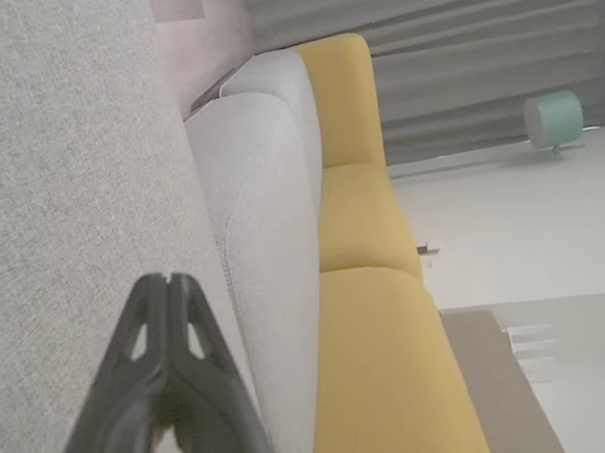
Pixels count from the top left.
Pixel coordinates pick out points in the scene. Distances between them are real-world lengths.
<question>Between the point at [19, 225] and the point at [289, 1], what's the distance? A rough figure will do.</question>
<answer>About 356 centimeters</answer>
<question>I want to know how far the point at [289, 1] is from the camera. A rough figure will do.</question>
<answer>About 344 centimeters</answer>
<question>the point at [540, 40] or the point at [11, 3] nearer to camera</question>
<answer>The point at [11, 3]</answer>
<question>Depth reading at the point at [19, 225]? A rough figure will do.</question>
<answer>About 16 centimeters</answer>
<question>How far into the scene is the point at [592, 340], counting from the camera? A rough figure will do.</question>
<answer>About 208 centimeters</answer>
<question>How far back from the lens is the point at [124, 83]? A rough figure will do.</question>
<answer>About 27 centimeters</answer>
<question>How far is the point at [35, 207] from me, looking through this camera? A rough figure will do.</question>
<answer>About 17 centimeters</answer>
